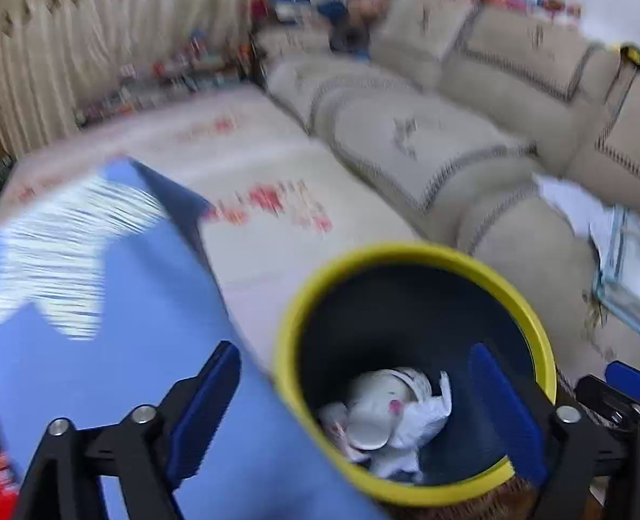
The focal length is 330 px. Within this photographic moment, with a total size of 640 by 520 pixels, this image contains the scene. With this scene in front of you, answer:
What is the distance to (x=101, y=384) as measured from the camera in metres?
0.155

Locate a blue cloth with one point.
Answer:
(86, 380)

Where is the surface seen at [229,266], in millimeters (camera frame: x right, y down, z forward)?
(-255, 18, 904)

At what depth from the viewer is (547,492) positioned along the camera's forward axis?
3.9 centimetres

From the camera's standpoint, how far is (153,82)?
5.986ft

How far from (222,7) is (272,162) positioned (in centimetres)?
170.7

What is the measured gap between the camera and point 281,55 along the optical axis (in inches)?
62.26

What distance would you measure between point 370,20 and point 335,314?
207.5 cm

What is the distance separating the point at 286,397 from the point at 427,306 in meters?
0.194

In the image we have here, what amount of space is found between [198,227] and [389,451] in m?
0.379

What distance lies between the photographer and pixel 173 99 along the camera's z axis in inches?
72.93

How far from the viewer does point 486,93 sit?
3.671ft

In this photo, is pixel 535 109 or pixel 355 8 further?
pixel 355 8

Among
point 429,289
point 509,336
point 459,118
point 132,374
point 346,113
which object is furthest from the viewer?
point 346,113

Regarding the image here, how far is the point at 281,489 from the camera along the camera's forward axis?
130mm

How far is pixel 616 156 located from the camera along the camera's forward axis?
72.1 cm

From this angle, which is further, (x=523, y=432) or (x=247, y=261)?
(x=247, y=261)

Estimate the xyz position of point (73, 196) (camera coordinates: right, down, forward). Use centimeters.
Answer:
(-23.2, -5.8, 24.0)
